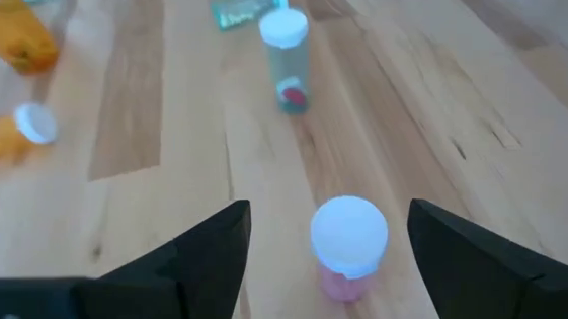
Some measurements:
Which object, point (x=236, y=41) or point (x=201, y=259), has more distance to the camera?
point (x=236, y=41)
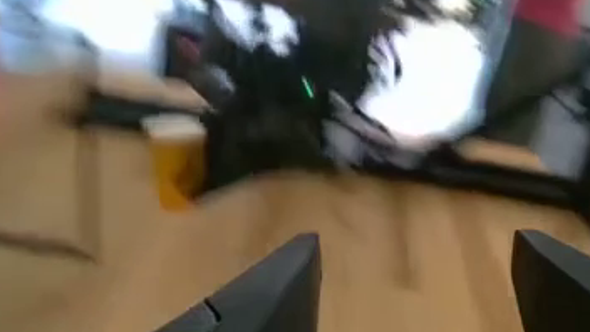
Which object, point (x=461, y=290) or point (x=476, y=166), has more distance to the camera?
point (x=476, y=166)
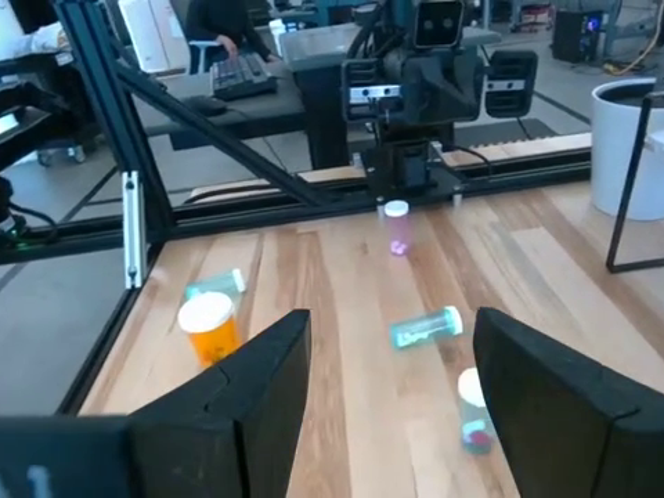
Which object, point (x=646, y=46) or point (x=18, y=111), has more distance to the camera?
point (x=646, y=46)
